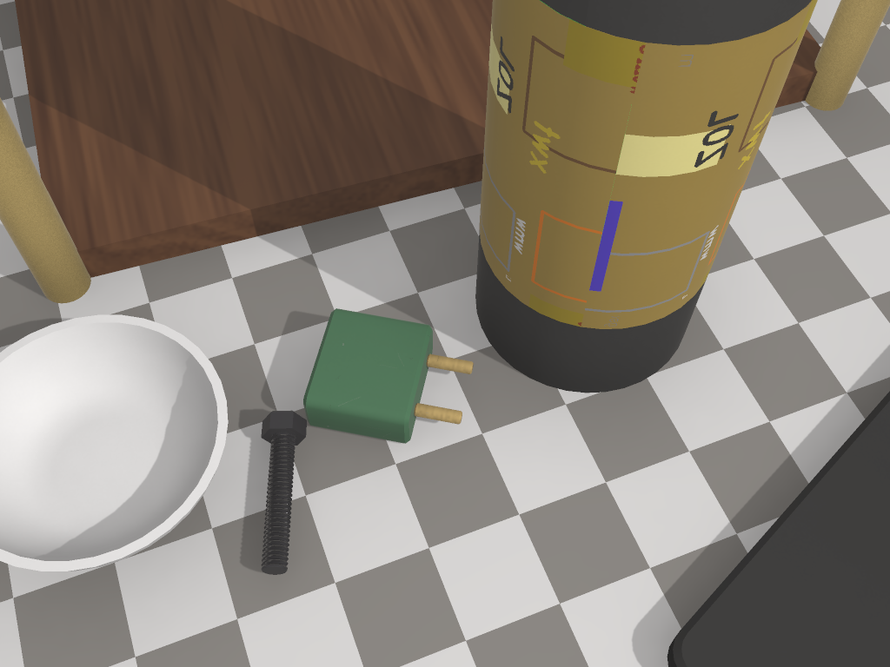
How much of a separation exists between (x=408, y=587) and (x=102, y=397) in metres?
0.120

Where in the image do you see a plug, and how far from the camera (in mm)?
(375,377), 315 mm

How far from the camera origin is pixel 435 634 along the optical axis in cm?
28.9

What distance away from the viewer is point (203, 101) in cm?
38.3

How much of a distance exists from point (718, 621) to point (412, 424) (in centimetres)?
11.0

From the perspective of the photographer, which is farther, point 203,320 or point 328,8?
point 328,8

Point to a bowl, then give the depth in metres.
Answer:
(102, 439), 0.318 metres

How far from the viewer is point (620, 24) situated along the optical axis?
20.5 centimetres

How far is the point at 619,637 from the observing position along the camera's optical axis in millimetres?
289

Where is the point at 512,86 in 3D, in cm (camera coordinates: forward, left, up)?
(24.2, -1.7, 6.1)

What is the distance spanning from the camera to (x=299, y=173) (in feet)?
1.194

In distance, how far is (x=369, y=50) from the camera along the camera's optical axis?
399 millimetres

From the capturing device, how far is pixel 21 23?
1.334 ft

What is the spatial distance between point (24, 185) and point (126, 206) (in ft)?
0.177

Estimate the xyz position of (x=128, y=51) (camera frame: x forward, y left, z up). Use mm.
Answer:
(398, 128, 114)

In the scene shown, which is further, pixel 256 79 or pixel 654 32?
pixel 256 79

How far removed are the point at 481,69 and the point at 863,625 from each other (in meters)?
0.244

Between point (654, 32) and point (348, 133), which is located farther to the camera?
point (348, 133)

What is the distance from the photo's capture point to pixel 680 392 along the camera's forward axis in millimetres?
333
